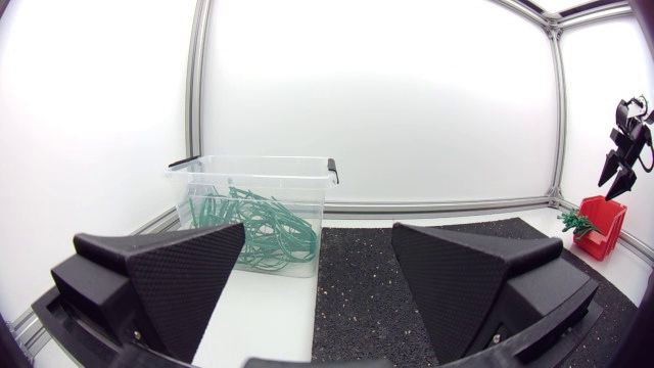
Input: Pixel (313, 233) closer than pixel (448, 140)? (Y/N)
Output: Y
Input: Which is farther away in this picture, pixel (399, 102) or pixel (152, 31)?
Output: Probably pixel (399, 102).
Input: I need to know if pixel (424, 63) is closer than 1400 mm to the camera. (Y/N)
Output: Y
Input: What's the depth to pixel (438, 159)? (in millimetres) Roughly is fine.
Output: 612 mm from the camera.
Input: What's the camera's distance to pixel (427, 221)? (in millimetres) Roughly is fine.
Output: The depth is 567 mm.
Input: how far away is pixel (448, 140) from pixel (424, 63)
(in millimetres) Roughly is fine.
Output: Around 232 mm.
